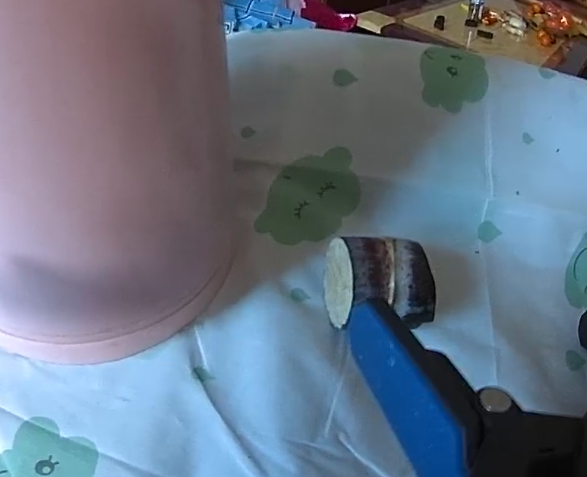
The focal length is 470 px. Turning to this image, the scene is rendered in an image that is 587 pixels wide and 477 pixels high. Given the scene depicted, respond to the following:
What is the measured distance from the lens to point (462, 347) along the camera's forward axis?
19.1cm

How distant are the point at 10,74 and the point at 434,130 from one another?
215 mm

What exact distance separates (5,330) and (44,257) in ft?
0.160

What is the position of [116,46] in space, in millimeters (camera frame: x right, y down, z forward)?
(-44, -49, 106)

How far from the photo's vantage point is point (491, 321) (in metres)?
0.202

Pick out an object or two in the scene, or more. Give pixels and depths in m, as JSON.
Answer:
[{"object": "tall pink jug", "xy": [26, 15], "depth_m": 0.085}]

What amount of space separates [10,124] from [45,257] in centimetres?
4.7

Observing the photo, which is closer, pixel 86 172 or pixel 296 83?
pixel 86 172

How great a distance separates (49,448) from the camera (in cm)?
13.5

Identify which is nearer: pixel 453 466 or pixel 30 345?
pixel 453 466

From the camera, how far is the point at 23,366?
15.7 centimetres

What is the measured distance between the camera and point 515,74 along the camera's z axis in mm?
259

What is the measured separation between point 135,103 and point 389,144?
159mm

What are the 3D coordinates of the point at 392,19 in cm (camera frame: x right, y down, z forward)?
(38.7, -73.5, 148.8)

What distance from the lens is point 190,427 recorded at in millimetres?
153

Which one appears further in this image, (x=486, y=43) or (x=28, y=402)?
(x=486, y=43)

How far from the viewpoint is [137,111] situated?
0.121 meters

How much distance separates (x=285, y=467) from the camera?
0.480 ft
